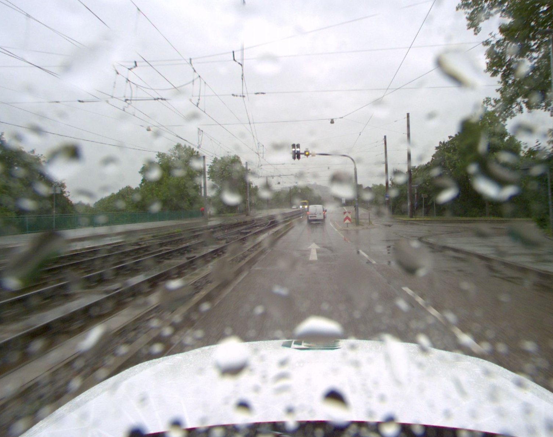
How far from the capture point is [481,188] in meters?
43.5

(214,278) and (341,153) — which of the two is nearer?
(214,278)

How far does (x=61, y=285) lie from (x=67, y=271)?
1.11 metres

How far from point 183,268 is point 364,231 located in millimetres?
15172

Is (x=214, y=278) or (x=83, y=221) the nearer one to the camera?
(x=214, y=278)

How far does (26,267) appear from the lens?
10459 mm

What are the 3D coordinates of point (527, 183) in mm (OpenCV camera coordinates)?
(12607, -1713, 16658)

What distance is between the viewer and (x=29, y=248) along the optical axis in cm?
1806

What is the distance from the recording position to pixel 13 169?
168ft

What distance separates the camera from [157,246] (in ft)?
50.7

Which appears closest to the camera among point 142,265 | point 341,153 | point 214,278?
point 214,278

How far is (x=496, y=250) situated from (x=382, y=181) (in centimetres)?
1403

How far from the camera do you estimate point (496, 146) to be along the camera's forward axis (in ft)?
112

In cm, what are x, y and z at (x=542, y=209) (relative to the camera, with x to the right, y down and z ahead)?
(1283, -43, 1602)

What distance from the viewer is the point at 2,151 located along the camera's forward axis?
53386 mm

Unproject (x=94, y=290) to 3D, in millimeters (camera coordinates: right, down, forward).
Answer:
(-3434, 1352, 7189)

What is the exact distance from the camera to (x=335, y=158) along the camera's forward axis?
85.4ft

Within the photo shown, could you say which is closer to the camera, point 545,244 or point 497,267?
point 497,267

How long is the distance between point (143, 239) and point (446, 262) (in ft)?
49.7

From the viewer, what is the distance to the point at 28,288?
808 cm

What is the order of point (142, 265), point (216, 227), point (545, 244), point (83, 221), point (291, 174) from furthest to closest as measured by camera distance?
point (83, 221) → point (216, 227) → point (291, 174) → point (545, 244) → point (142, 265)

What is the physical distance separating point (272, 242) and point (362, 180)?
11451mm

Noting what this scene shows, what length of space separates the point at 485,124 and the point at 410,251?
104 feet
